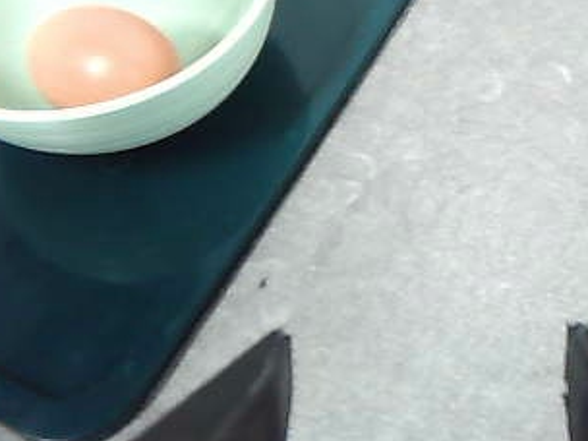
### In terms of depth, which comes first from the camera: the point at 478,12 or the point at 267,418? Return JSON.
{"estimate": "point at 267,418"}

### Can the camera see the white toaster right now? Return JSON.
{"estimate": false}

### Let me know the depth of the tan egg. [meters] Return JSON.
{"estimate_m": 0.31}

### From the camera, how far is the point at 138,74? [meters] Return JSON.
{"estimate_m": 0.31}

